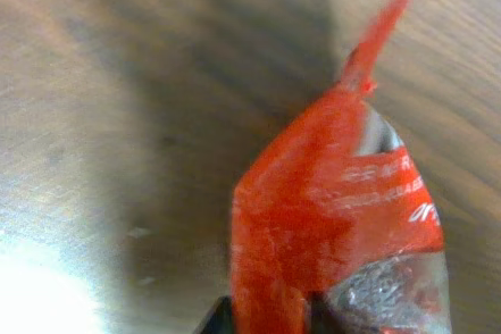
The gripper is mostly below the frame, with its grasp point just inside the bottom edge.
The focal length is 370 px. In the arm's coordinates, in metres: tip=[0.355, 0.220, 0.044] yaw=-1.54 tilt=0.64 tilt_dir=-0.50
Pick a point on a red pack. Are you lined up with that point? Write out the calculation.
Red pack: at (337, 232)
Where the gripper would land if lowered vertically: (264, 326)
Error right in the picture ≈ 0.038 m
Error up in the picture ≈ 0.025 m
Picture right, in the arm's axes = (cos(yaw), sin(yaw)) = (cos(-1.54), sin(-1.54)) = (0.031, -1.000)
Picture up, in the arm's axes = (-sin(yaw), cos(yaw)) = (1.000, 0.031)
Move = error right × picture right + error up × picture up = 0.038 × (0.031, -1.000) + 0.025 × (1.000, 0.031) = (0.026, -0.037) m
Target = tip + move = (0.355, 0.220) + (0.026, -0.037) = (0.381, 0.183) m
Length of the move = √(0.026² + (-0.037)²) = 0.045 m
Lined up (within 0.02 m)? 0.045 ≥ 0.02, so no
